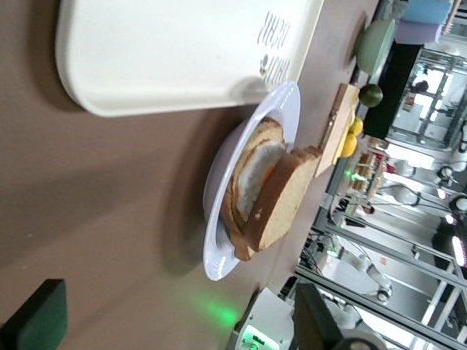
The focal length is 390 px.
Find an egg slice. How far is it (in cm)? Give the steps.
Pixel: (264, 157)
Opposite edges: (236, 208), (274, 140)
Size in pixels = sqrt((274 - 236)^2 + (208 - 140)^2) = 78 px
Real size: about 8.2 cm
Depth = focal length * real size / size in pixels = 390 * 8.2 / 78 = 41.0 cm
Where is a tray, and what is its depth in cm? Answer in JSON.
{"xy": [190, 10], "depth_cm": 24.0}
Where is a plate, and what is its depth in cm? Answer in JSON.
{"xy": [281, 105], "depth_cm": 39.9}
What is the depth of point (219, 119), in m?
0.345
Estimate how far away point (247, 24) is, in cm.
32.0
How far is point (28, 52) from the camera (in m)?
0.153
